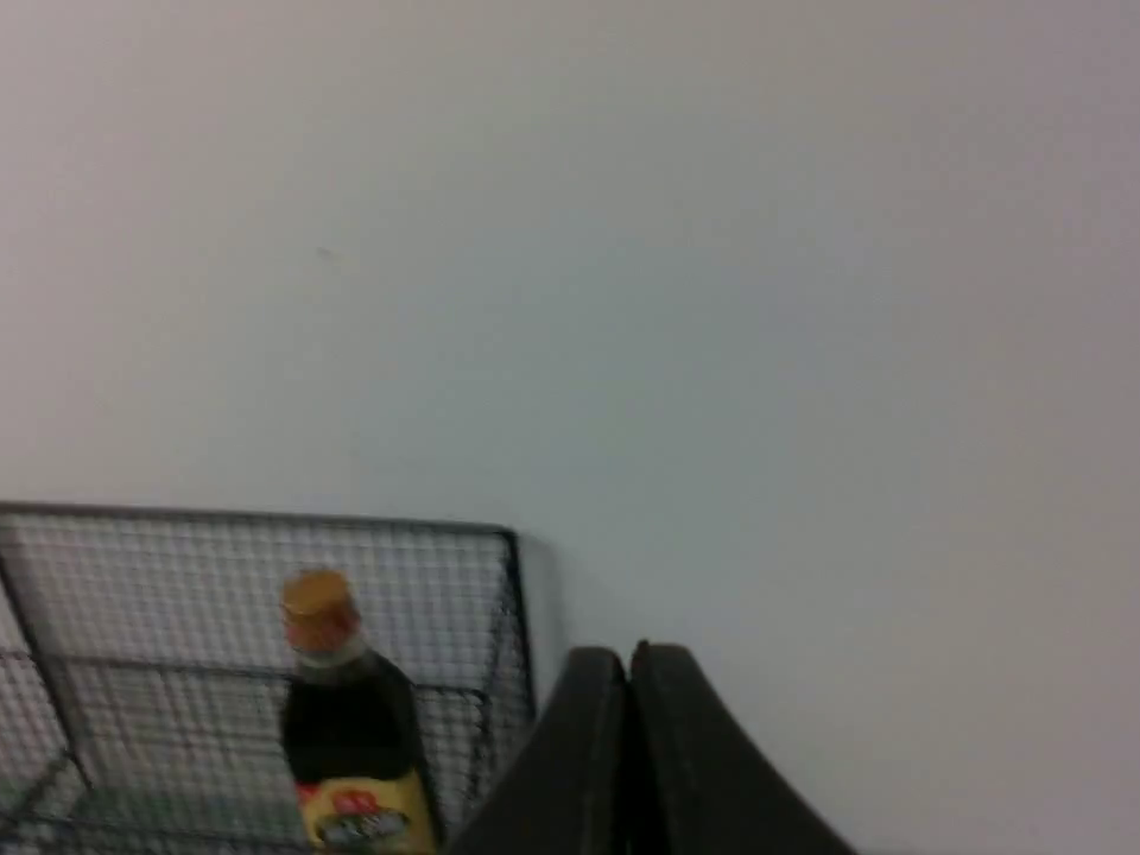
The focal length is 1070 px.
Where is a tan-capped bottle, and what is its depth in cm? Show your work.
Pixel: (349, 726)
Endpoints: (281, 732), (415, 702)
Size in the image = sqrt((415 - 281)^2 + (732 - 702)^2) = 137 px
Physical size: about 6.6 cm
Distance from the camera = focal length * physical size / size in the image = 1070 * 6.6 / 137 = 51.5 cm
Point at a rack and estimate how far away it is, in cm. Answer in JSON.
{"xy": [166, 594], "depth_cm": 70.2}
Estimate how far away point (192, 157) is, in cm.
53.8
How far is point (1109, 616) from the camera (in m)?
0.59
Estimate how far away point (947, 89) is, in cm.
47.5
